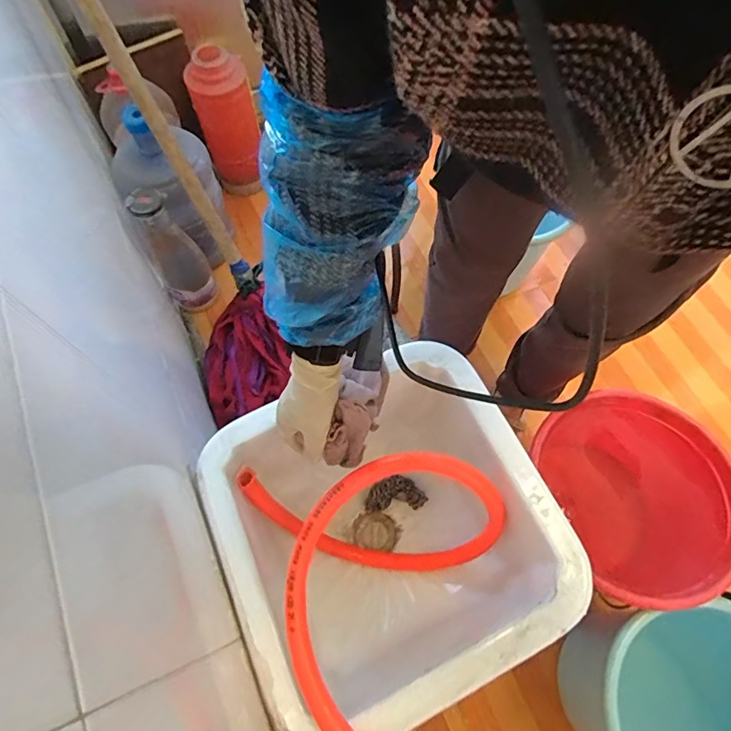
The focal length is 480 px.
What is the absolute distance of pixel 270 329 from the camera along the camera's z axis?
102.7 centimetres

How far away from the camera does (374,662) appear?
62.3 cm

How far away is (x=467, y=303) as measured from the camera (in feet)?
2.409

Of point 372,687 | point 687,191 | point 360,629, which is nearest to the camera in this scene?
point 687,191

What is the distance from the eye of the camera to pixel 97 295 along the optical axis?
36.32 inches

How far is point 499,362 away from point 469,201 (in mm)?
814

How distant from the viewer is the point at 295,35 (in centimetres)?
24.8

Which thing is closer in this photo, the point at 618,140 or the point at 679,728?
the point at 618,140

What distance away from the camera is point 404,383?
0.740m

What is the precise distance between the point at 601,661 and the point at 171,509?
0.705 metres

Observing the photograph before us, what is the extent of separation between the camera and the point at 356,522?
768mm

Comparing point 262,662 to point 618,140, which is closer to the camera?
point 618,140

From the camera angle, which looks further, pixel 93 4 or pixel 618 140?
pixel 93 4

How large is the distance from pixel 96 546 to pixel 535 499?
1.662 feet

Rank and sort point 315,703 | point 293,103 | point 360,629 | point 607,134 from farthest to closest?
1. point 360,629
2. point 315,703
3. point 293,103
4. point 607,134

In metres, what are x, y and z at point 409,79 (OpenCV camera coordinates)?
(0.018, -0.119, 0.200)

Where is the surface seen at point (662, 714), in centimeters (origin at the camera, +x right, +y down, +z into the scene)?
(42.5, 49.8, 68.5)

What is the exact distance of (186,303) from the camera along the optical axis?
1.049 metres

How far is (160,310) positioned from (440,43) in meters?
1.010

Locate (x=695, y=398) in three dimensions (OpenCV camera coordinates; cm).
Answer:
(83.2, 8.4, 121.0)

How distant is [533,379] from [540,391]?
5.2cm

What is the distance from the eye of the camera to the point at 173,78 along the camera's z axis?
1064mm

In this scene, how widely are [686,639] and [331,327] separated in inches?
29.45
